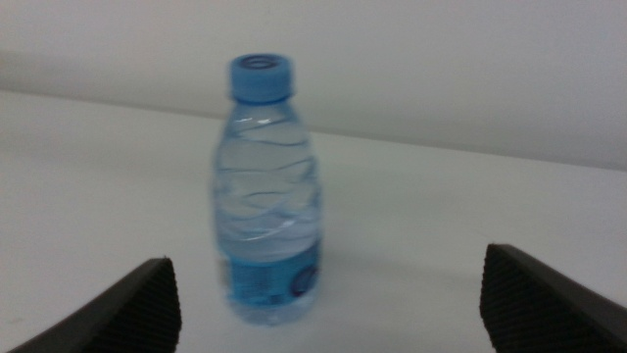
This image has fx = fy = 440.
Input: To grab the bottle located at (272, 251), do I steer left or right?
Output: left
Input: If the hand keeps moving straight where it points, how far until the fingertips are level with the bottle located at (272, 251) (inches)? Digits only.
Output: 4.7
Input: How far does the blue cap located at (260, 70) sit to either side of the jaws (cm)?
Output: left by 3.4
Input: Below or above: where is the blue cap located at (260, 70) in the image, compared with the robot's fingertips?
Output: above
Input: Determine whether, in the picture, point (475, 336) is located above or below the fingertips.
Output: below
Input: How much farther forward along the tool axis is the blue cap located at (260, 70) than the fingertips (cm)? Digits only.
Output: 13.6
